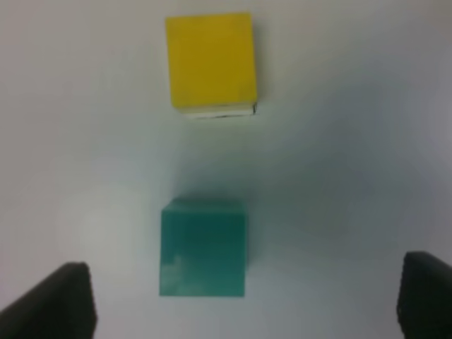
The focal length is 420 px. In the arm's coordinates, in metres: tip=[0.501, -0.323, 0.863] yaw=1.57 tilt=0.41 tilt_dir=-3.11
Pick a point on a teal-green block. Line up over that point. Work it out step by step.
Teal-green block: at (202, 246)
Spot straight below the gripper: (236, 241)
Gap right in the image: about -0.015 m
Gap up in the image: about -0.002 m
Image right, in the arm's axes = (cos(yaw), sin(yaw)) = (cos(1.57), sin(1.57)) = (0.001, 1.000)
Image up, in the arm's axes = (-sin(yaw), cos(yaw)) = (-1.000, 0.001)
Move = gap right * image right + gap up * image up = -0.015 * (0.001, 1.000) + (-0.002) * (-1.000, 0.001) = (0.002, -0.015) m
Target = tip + move = (0.501, -0.323) + (0.002, -0.015) = (0.503, -0.338) m
Distance to move = sqrt(0.002^2 + (-0.015)^2) = 0.015 m
Already lined up (within 0.02 m)? 0.015 < 0.02, so yes
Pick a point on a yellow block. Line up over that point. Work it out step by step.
Yellow block: at (210, 62)
Spot straight below the gripper: (236, 241)
Gap right in the image: about -0.011 m
Gap up in the image: about 0.081 m
Image right, in the arm's axes = (cos(yaw), sin(yaw)) = (cos(1.57), sin(1.57)) = (0.001, 1.000)
Image up, in the arm's axes = (-sin(yaw), cos(yaw)) = (-1.000, 0.001)
Move = gap right * image right + gap up * image up = -0.011 * (0.001, 1.000) + 0.081 * (-1.000, 0.001) = (-0.081, -0.011) m
Target = tip + move = (0.501, -0.323) + (-0.081, -0.011) = (0.420, -0.334) m
Distance to move = sqrt((-0.081)^2 + (-0.011)^2) = 0.082 m
Already lined up (within 0.02 m)? 0.082 >= 0.02, so no
